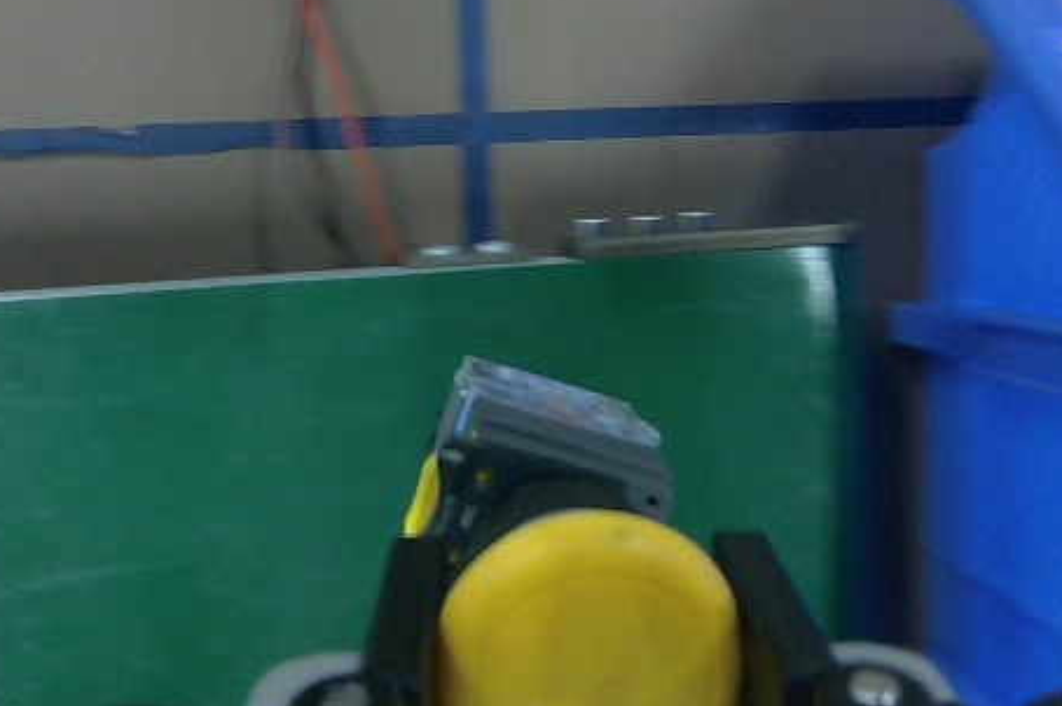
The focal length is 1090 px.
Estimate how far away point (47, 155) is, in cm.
33.2
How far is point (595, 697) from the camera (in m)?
0.131
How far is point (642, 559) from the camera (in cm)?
13.2
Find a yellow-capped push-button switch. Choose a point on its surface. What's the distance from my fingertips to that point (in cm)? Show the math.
Where the fingertips would meet: pixel (575, 597), depth ≈ 16.0 cm
Yellow-capped push-button switch: pixel (588, 632), depth ≈ 13.1 cm
Forward = object depth - fingertip depth = 13.1 - 16.0 = -2.9 cm
Right of the fingertips ≈ -0.1 cm
Down from the fingertips ≈ -0.6 cm
Distance = sqrt(forward^2 + right^2 + down^2) = sqrt((-2.9)^2 + (-0.1)^2 + (-0.6)^2) = 3.0 cm
